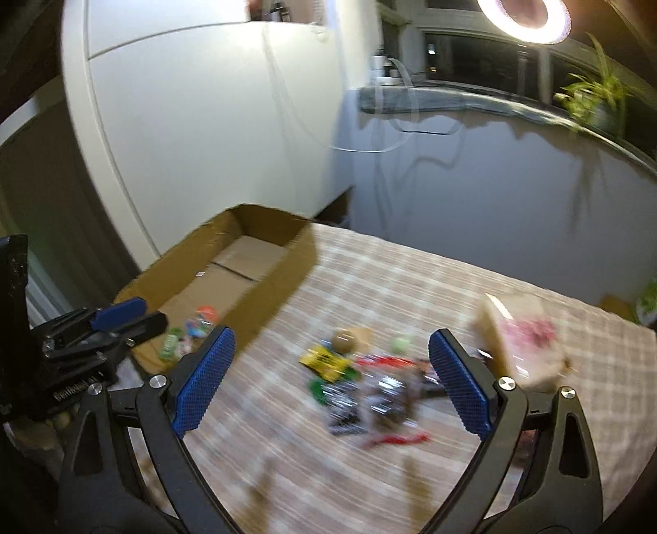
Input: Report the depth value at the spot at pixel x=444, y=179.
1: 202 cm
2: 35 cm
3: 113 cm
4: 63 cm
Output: 4
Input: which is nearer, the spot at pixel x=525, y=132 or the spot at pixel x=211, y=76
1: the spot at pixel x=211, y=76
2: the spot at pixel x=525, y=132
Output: 1
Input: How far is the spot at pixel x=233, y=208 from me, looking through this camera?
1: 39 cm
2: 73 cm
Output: 1
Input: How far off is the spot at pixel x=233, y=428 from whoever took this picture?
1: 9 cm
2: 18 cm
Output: 2
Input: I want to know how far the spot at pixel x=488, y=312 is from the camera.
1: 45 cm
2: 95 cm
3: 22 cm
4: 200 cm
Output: 3
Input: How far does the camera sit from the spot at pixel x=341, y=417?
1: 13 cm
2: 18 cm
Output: 2
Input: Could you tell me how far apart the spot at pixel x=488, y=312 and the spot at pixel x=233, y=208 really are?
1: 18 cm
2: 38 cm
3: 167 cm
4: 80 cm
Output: 2
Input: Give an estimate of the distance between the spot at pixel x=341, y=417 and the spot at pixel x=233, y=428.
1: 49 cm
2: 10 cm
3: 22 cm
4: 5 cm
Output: 2
